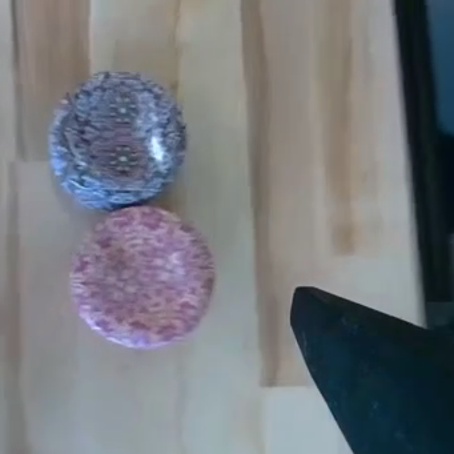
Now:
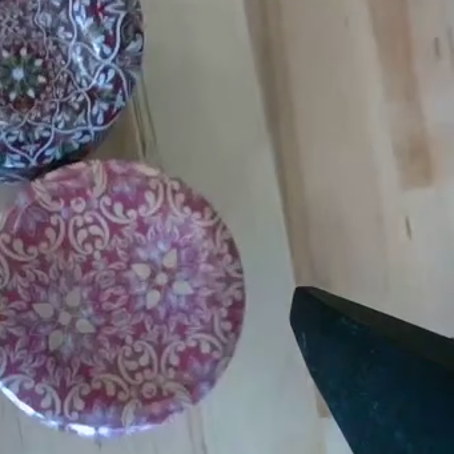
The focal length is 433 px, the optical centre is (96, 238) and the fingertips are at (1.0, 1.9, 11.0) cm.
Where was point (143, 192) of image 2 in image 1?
[159, 222]
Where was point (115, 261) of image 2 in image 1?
[145, 256]
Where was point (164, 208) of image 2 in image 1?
[170, 230]
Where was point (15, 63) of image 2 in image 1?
[122, 153]
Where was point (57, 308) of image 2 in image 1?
[118, 278]
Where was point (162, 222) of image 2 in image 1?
[170, 237]
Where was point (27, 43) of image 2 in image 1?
[129, 145]
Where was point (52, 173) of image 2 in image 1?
[119, 211]
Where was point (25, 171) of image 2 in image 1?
[116, 205]
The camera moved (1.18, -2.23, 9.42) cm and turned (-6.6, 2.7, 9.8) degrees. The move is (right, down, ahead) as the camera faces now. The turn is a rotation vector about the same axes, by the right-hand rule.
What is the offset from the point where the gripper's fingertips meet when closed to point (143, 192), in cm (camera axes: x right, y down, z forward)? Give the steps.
In image 1: (159, 222)
Lens distortion: small
Corrected for the turn = (159, 222) rotated by (6.6, -2.7, -9.8) degrees = (131, 163)
Parallax in y = 163 - 192 = -29 px
Pixels from centre = 163 - 238 = -75 px
Depth = (focal length × move down - pixels from centre × move ahead) / parallax = (433 × (-2.23) - (-75) × 9.42) / (-29) = (-965.59 - (-706.5)) / (-29) = -259.09 / (-29) = 8.9 cm
Right of the camera = (x - centre x) × depth / focal length = (143 - 96) × 8.9 / 433 = 1.0 cm
Down from the camera = (y - centre y) × depth / focal length = (192 - 238) × 8.9 / 433 = -0.9 cm
Offset = (right, down, depth) - fingertips = (1.0, -0.9, 8.9) - (1.0, 1.9, 11.0) = (0.0, -2.8, -2.1) cm
Would the fingertips close on that exact spot? no
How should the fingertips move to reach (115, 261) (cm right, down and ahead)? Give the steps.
In image 1: (145, 256)
Lens distortion: small
Corrected for the turn = (145, 256) rotated by (6.6, -2.7, -9.8) degrees = (123, 199)
Parallax in y = 199 - 261 = -62 px
Pixels from centre = 199 - 238 = -39 px
Depth = (focal length × move down - pixels from centre × move ahead) / parallax = (433 × (-2.23) - (-39) × 9.42) / (-62) = (-965.59 - (-367.38)) / (-62) = -598.21 / (-62) = 9.6 cm
Right of the camera = (x - centre x) × depth / focal length = (115 - 96) × 9.6 / 433 = 0.4 cm
Down from the camera = (y - centre y) × depth / focal length = (261 - 238) × 9.6 / 433 = 0.5 cm
Offset = (right, down, depth) - fingertips = (0.4, 0.5, 9.6) - (1.0, 1.9, 11.0) = (-0.6, -1.4, -1.4) cm
Would the fingertips close on that exact spot? maybe
